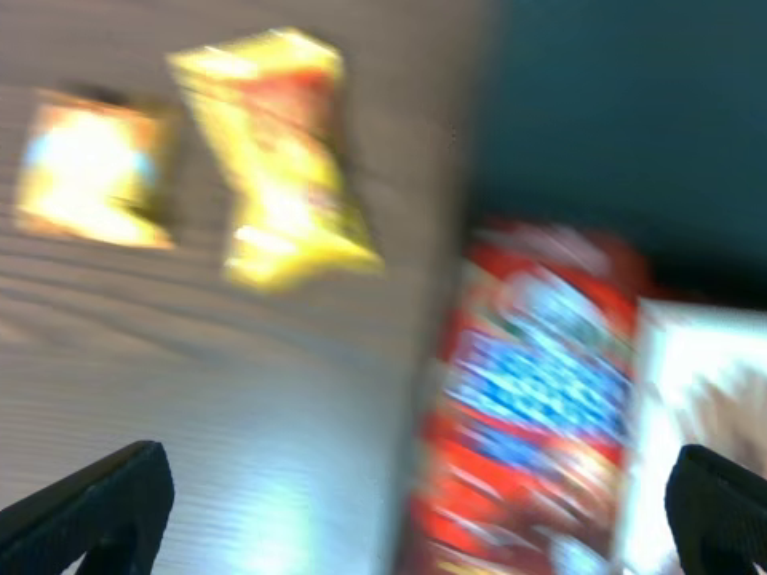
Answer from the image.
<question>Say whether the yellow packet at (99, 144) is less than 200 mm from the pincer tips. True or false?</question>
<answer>false</answer>
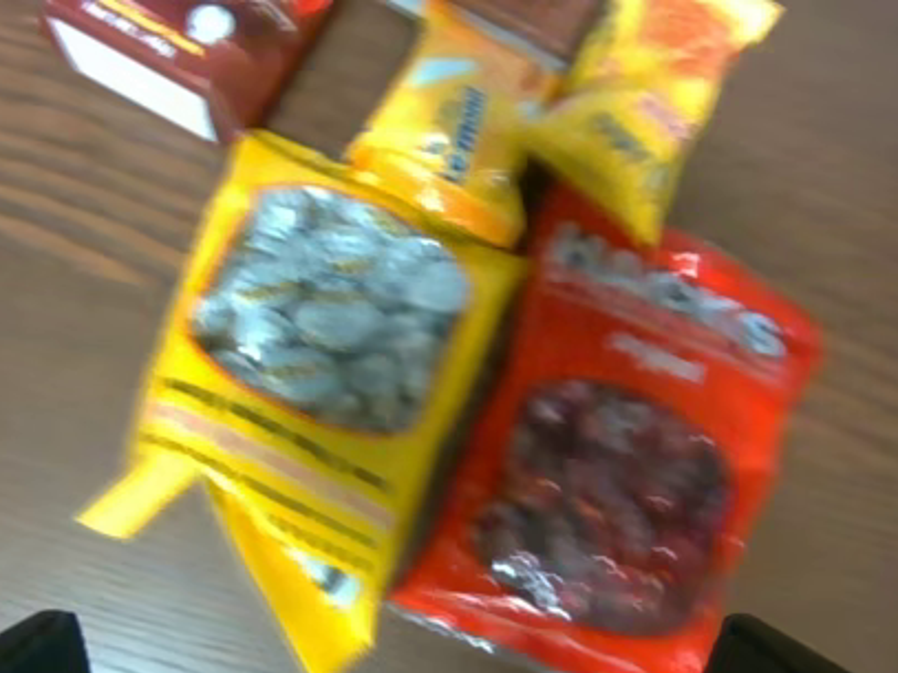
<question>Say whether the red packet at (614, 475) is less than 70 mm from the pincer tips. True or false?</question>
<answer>false</answer>
